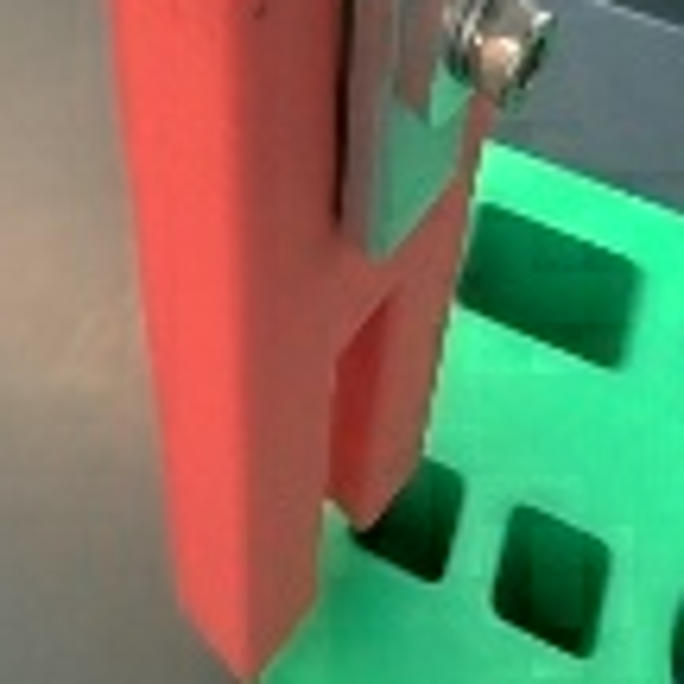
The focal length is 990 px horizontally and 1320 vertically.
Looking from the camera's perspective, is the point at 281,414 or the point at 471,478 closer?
the point at 281,414

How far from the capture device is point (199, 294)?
0.139 m

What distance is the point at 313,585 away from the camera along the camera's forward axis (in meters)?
0.221

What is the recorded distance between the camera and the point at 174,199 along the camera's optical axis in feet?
0.424

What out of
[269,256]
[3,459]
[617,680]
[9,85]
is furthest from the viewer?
[9,85]

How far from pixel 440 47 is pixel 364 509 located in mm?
132

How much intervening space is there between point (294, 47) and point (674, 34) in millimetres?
368

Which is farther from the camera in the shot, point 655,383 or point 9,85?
point 9,85

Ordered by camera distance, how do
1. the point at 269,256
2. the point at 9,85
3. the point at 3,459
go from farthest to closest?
the point at 9,85
the point at 3,459
the point at 269,256

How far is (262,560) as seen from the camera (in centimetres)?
18.7

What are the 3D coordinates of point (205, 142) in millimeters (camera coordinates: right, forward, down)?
(-16, 118, -18)

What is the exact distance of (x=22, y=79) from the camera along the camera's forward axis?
1.323 feet

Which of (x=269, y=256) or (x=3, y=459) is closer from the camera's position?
(x=269, y=256)

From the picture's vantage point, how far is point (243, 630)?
0.663 feet

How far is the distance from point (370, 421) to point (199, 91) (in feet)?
0.338

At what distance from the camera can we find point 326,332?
0.160 metres

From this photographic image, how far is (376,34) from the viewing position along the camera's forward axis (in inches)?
4.49

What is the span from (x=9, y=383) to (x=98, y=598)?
0.233 feet

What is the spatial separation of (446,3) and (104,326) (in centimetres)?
25.8

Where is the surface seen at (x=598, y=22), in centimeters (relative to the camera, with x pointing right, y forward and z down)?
(11.2, 44.1, -10.5)

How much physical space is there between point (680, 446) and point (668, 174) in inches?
5.62

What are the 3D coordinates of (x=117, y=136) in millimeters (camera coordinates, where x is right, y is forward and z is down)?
(-91, 391, -62)

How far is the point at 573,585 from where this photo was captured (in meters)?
0.280
